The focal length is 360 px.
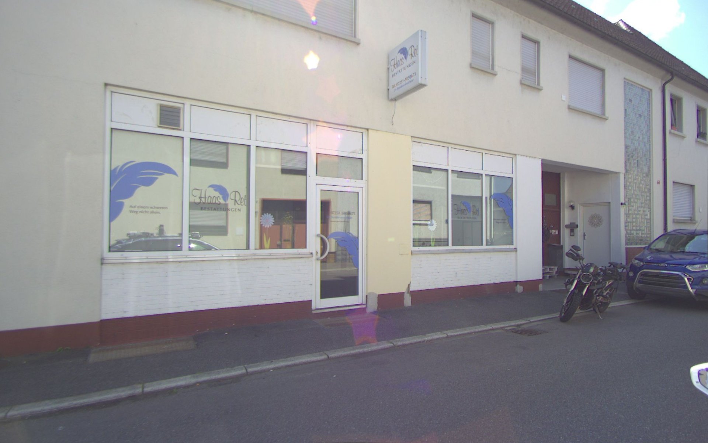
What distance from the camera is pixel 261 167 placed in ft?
19.6

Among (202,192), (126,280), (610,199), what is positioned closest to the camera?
(126,280)

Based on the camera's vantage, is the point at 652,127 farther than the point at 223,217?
Yes

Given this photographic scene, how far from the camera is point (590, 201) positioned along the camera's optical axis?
481 inches

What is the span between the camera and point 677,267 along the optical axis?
751 centimetres

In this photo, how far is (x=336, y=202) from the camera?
487 inches

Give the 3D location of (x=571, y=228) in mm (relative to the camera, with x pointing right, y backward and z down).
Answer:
(7473, -12648, 148)

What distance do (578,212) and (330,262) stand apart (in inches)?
343

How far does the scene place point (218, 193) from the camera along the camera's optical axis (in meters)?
5.57

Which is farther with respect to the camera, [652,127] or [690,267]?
[652,127]

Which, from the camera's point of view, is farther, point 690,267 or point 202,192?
point 690,267

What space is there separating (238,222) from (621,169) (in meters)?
12.1

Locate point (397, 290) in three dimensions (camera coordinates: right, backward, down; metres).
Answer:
(0.80, -7.09, 1.24)

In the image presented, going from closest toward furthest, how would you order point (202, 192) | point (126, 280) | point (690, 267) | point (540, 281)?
point (126, 280), point (202, 192), point (690, 267), point (540, 281)

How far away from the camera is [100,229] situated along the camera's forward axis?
189 inches

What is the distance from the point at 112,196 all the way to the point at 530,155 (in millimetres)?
9026

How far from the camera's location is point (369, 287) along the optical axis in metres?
6.83

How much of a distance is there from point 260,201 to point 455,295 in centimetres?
736

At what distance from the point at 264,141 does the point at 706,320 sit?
8.27m

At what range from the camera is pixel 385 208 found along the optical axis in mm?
7024

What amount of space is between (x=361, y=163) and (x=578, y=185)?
9444 millimetres

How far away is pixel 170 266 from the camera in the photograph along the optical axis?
518cm

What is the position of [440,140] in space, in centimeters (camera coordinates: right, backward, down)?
(178, -777, -171)
